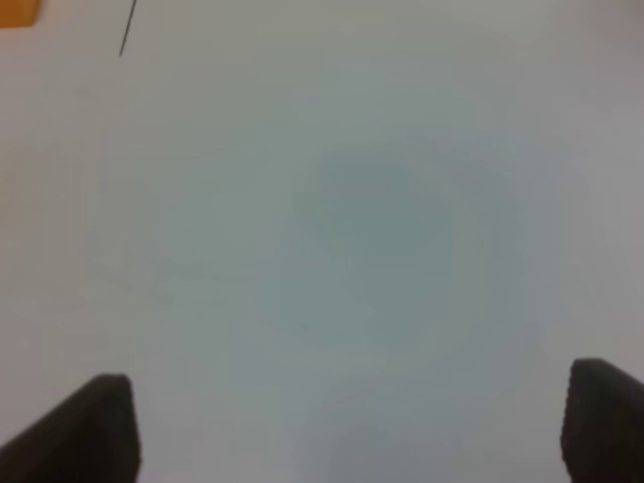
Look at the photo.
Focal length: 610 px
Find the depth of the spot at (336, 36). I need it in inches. 21.9
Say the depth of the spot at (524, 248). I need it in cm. 42.2
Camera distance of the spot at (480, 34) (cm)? 55.8
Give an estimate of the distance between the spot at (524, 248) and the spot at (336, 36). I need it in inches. 10.4
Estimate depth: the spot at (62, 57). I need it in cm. 53.6
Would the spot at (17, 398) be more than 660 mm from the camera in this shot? no
